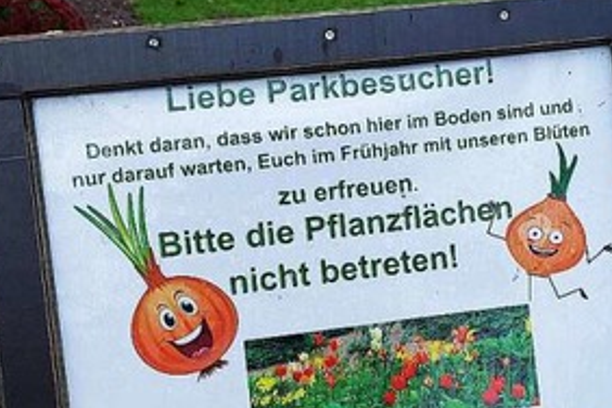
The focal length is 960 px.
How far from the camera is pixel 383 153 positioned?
185cm

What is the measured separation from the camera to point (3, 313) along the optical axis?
5.98 ft

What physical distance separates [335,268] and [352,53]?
410mm

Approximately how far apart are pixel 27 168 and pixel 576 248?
3.40ft

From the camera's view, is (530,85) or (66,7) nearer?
(530,85)

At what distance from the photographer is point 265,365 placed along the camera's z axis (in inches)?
73.0

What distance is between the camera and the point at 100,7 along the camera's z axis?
10757 millimetres

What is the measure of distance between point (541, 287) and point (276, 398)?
546 mm

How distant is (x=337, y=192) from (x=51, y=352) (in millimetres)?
586

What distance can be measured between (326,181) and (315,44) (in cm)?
26

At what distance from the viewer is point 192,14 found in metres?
10.8

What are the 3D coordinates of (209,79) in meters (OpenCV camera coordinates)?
(-0.18, -0.23, 1.84)

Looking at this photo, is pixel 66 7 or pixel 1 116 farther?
pixel 66 7

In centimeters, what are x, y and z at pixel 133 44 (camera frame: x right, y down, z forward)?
(-31, -29, 183)

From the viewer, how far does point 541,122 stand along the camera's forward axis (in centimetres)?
186

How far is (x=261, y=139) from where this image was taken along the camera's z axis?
1.84 metres

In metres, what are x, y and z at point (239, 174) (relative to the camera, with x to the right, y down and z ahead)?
(-0.12, -0.06, 1.84)

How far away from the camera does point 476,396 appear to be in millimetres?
1843

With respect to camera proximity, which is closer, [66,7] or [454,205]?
[454,205]

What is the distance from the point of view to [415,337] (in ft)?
6.08

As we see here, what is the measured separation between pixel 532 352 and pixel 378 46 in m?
0.67
